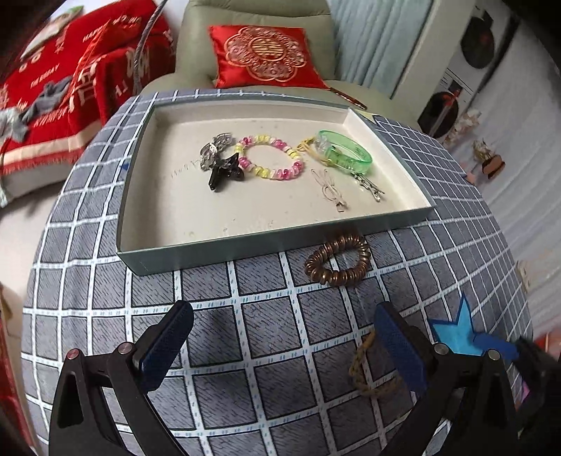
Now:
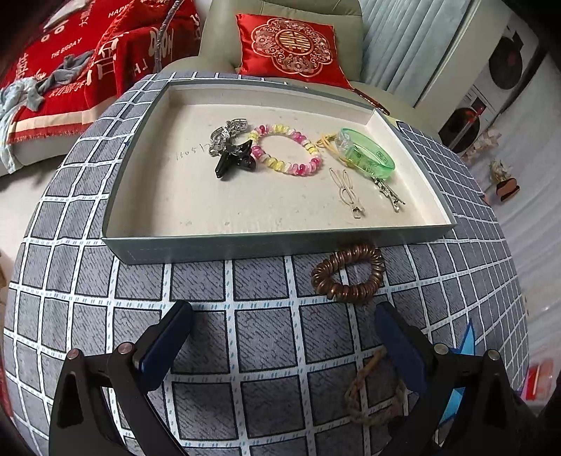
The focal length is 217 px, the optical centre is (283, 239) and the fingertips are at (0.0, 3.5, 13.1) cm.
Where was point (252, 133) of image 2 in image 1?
[237, 146]
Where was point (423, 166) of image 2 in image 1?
[399, 156]
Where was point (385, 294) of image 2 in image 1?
[374, 277]
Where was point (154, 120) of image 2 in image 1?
[146, 142]
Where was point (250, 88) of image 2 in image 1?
[230, 103]
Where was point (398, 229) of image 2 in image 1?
[378, 217]
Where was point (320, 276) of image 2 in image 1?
[312, 266]
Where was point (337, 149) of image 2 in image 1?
[317, 151]
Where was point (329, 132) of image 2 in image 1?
[308, 135]
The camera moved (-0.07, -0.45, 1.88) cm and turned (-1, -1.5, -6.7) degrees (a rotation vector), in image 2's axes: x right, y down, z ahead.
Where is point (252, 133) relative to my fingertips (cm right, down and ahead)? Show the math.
Match in image 1: (237, 146)
Lens distortion: small
Corrected for the turn = (237, 146) rotated by (1, 1.5, 6.7) degrees = (254, 137)
Shift in y = 137 - 133 = 4 px, too small to triangulate
Depth ≈ 18.4 cm
Right of the camera ≈ -2.8 cm
Down from the camera ≈ -9.9 cm
Offset = (right, down, depth) - fingertips = (-2.8, -9.9, 18.4) - (0.0, 3.5, 13.1) = (-2.8, -13.4, 5.3) cm
Is that point where the fingertips would close? no
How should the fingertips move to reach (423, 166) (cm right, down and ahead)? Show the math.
Match in image 1: (399, 156)
Lens distortion: too large to triangulate
Depth ≈ 20.8 cm
Right of the camera ≈ 16.7 cm
Down from the camera ≈ -8.7 cm
Offset = (right, down, depth) - fingertips = (16.7, -8.7, 20.8) - (0.0, 3.5, 13.1) = (16.7, -12.2, 7.7) cm
Is that point where the fingertips would close? no
